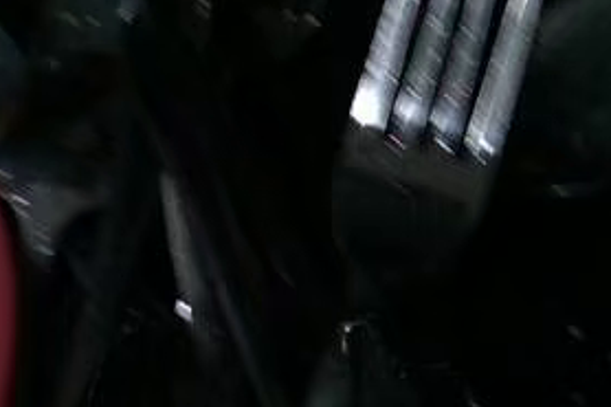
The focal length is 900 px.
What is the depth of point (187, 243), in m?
0.15
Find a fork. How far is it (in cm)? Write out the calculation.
Location: (447, 56)
Opposite edges: (367, 58), (514, 104)
Size in pixels = √((514 − 367)² + (104 − 58)²) = 154 px
Real size ≈ 2.3 cm
Distance from the camera = focal length × real size ÷ size in pixels = 900 × 2.3 ÷ 154 = 13.4 cm
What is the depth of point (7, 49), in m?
0.24
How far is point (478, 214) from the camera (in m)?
0.13
